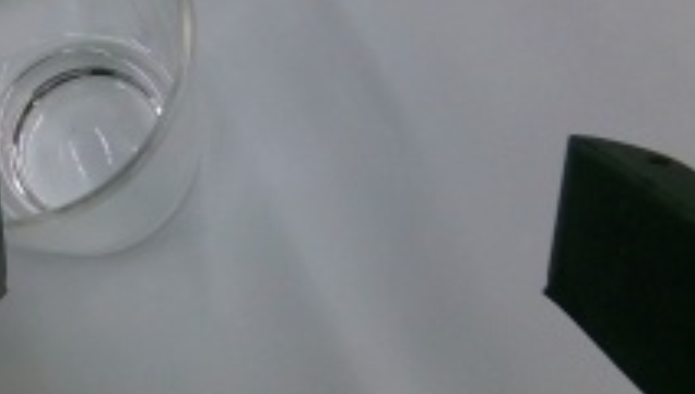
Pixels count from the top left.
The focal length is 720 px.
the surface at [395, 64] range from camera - 8.8 inches.
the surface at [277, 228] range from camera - 8.2 inches.
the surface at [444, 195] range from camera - 8.5 inches.
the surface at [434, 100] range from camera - 8.8 inches.
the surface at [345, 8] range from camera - 8.8 inches.
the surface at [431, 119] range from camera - 8.7 inches.
